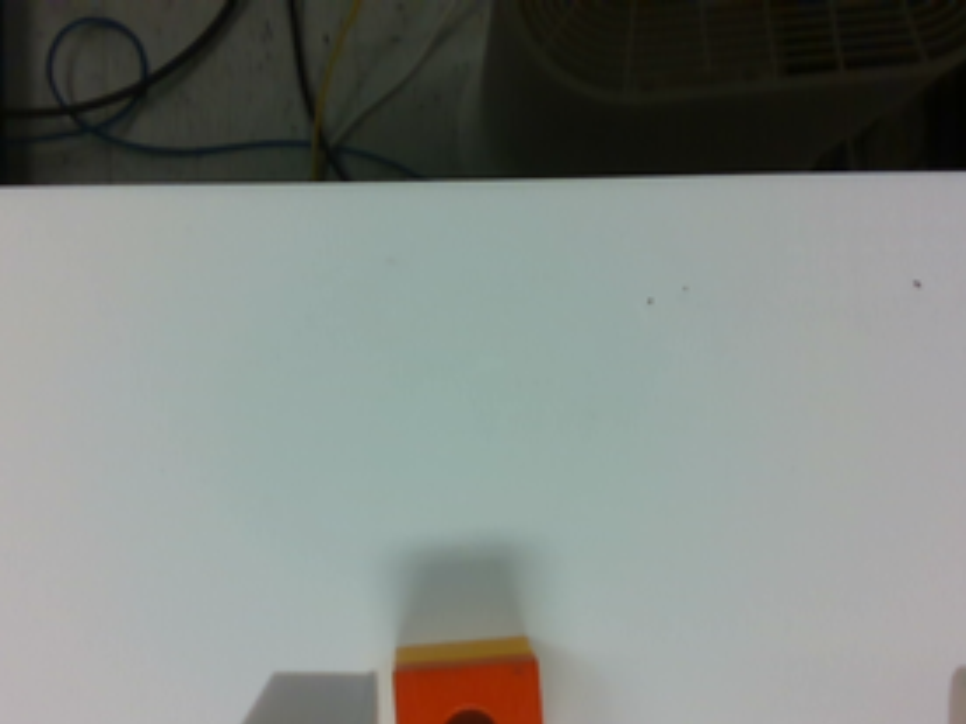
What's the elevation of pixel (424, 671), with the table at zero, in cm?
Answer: 2.6 centimeters
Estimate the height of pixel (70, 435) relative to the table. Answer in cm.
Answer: 0.0 centimeters
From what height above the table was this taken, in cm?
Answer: 32.1 centimeters
